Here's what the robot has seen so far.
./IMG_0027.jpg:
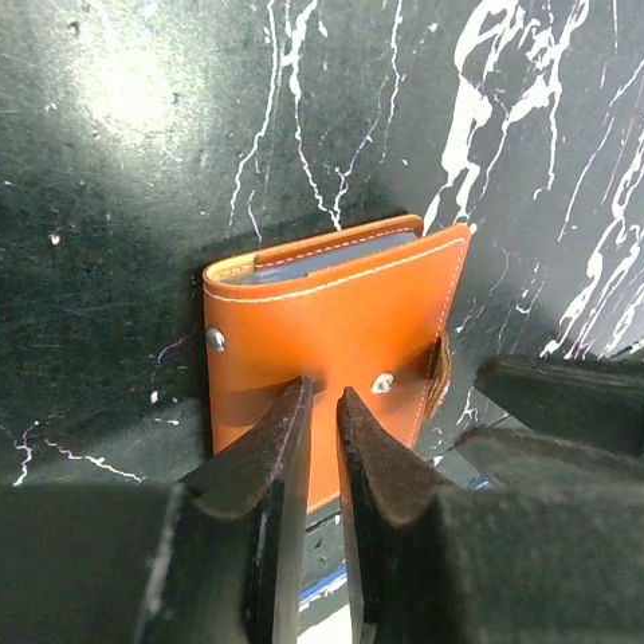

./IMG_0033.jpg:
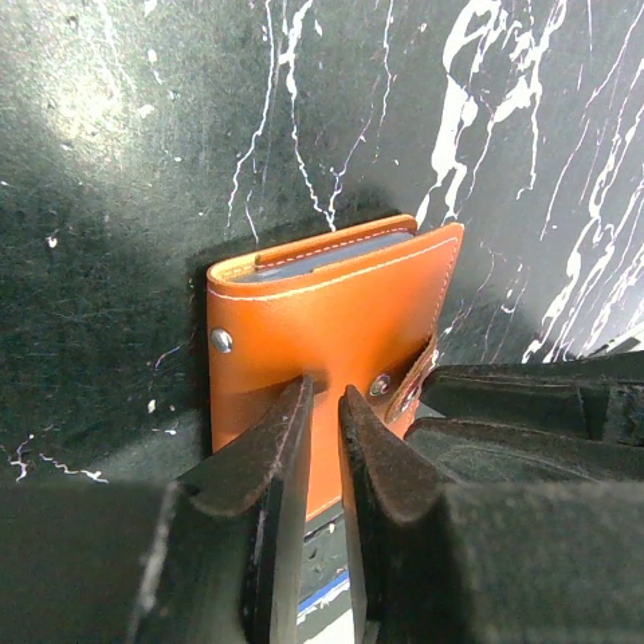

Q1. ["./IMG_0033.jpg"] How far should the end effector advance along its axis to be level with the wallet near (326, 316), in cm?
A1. 0.6 cm

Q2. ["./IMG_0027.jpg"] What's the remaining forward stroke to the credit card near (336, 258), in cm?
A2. 2.1 cm

